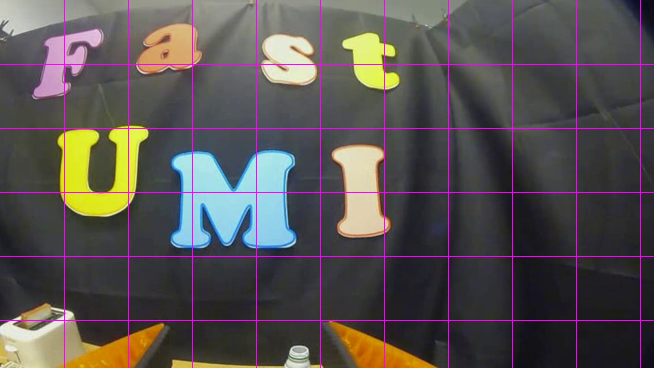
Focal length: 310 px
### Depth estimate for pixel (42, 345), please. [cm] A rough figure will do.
about 33 centimeters

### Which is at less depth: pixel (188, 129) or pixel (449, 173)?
pixel (188, 129)

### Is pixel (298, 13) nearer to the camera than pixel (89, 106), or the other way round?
pixel (89, 106)

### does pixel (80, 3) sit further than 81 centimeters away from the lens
yes

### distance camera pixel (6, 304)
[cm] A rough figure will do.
about 51 centimeters

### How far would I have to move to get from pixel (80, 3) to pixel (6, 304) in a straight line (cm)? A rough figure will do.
about 183 centimeters

